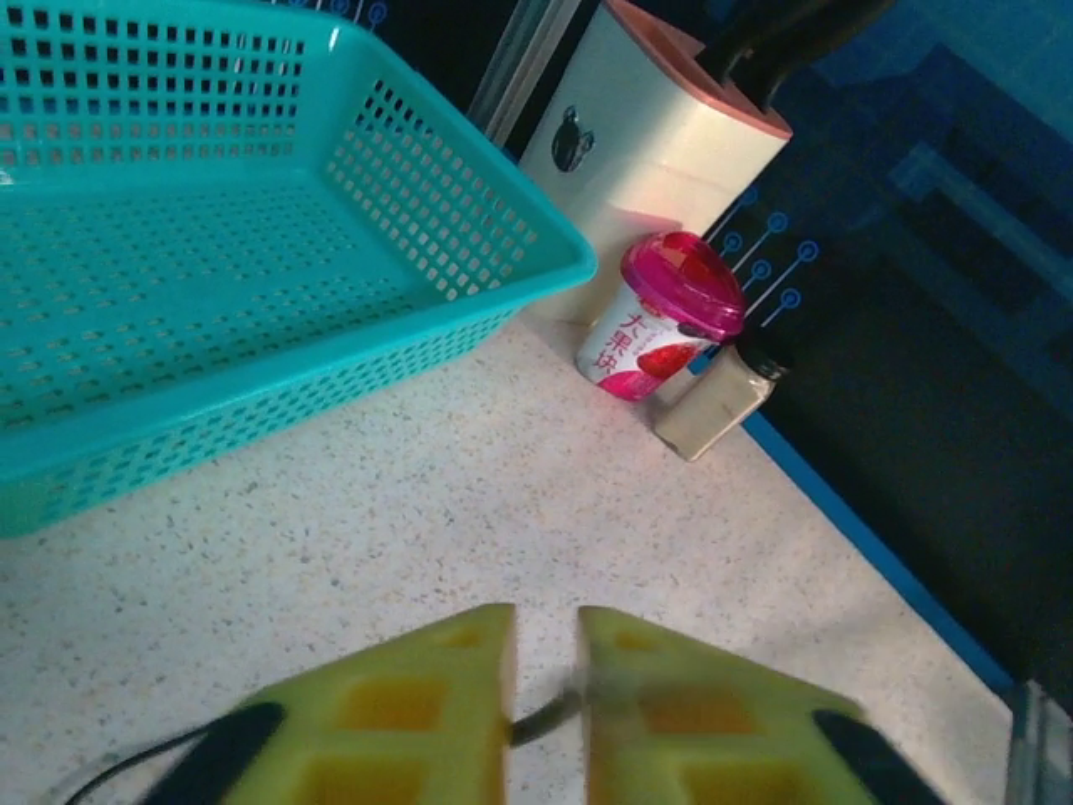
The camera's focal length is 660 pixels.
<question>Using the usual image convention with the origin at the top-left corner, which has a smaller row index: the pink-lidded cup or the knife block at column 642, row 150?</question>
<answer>the knife block</answer>
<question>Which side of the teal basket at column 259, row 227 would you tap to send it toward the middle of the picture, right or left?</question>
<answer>left</answer>
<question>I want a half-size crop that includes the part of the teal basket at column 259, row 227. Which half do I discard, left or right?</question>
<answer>right</answer>
